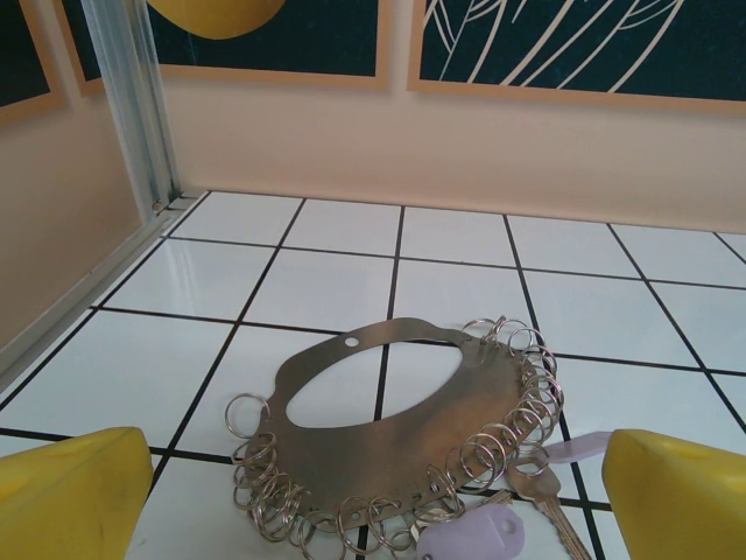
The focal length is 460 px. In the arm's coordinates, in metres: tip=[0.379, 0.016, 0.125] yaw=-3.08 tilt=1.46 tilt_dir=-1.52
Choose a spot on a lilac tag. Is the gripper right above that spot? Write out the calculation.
Lilac tag: pixel (487, 533)
Spot straight below the gripper: below the picture
Gap right in the picture: about 0.054 m
Gap up in the picture: about 0.048 m
Picture right, in the arm's axes = (cos(yaw), sin(yaw)) = (cos(-3.08), sin(-3.08)) = (-0.998, -0.062)
Picture up, in the arm's axes = (-sin(yaw), cos(yaw)) = (0.062, -0.998)
Move = gap right * picture right + gap up * picture up = 0.054 * (-0.998, -0.062) + 0.048 * (0.062, -0.998) = (-0.051, -0.051) m
New position = tip + move = (0.379, 0.016) + (-0.051, -0.051) = (0.328, -0.035) m
Length of the move = sqrt((-0.051)^2 + (-0.051)^2) = 0.072 m
Lined up (within 0.02 m)? 0.072 >= 0.02, so no
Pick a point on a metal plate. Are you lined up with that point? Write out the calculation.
Metal plate: pixel (374, 460)
Spot straight below the gripper: below the picture
Gap right in the picture: about 0.005 m
Gap up in the picture: about 0.083 m
Picture right, in the arm's axes = (cos(yaw), sin(yaw)) = (cos(-3.08), sin(-3.08)) = (-0.998, -0.062)
Picture up, in the arm's axes = (-sin(yaw), cos(yaw)) = (0.062, -0.998)
Move = gap right * picture right + gap up * picture up = 0.005 * (-0.998, -0.062) + 0.083 * (0.062, -0.998) = (0.000, -0.083) m
New position = tip + move = (0.379, 0.016) + (0.000, -0.083) = (0.379, -0.067) m
Length of the move = sqrt(0.000^2 + (-0.083)^2) = 0.083 m
Lined up (within 0.02 m)? 0.083 >= 0.02, so no
